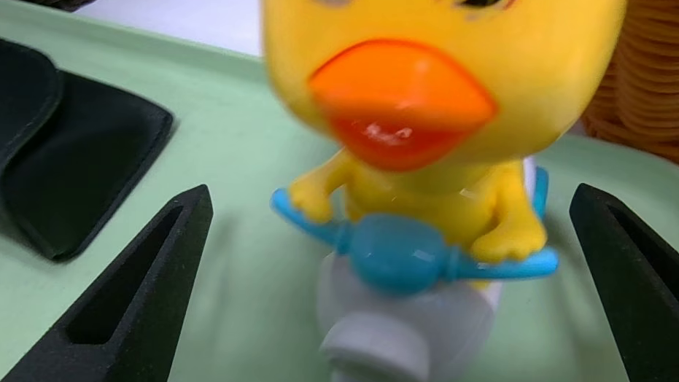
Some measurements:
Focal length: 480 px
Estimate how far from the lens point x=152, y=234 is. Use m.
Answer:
0.106
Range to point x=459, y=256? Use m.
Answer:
0.092
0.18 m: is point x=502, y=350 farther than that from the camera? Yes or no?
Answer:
no
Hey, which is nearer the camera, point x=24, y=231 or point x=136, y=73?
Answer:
point x=24, y=231
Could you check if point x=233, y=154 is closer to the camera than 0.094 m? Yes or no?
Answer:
no
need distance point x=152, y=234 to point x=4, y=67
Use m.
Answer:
0.119
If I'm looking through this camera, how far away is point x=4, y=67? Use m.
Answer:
0.176
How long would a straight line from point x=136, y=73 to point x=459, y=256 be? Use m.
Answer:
0.184
